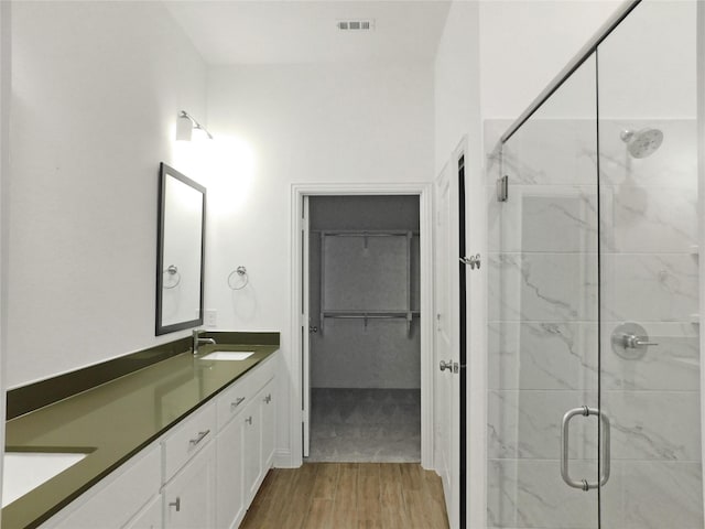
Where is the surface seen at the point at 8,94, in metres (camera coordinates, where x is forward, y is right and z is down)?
(0.49, -0.35, -0.17)

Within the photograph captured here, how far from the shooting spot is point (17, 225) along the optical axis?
65.6 inches

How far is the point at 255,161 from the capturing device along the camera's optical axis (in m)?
3.52

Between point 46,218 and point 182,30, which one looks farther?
point 182,30

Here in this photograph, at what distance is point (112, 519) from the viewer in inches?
50.4

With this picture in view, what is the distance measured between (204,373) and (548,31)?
2238mm

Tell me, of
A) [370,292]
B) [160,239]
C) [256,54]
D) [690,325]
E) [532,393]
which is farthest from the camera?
[370,292]

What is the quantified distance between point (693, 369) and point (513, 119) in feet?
4.42

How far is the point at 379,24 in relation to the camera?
2.98m

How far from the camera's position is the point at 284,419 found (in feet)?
11.4

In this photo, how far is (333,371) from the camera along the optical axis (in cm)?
578

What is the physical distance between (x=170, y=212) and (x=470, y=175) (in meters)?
1.79

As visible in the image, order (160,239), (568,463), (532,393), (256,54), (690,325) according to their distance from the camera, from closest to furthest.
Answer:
(690,325), (568,463), (532,393), (160,239), (256,54)

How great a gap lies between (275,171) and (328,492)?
222cm

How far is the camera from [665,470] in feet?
3.08

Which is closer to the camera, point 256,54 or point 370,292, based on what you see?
point 256,54

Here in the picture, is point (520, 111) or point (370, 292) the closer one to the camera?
point (520, 111)

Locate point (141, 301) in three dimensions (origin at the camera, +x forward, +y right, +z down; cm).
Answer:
(256, -113, 20)

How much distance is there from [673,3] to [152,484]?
71.0 inches

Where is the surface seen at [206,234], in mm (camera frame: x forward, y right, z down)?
(3510, -1069, -222)

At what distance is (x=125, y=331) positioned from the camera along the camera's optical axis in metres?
2.40

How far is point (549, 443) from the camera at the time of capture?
5.28ft

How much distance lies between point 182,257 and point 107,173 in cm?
93
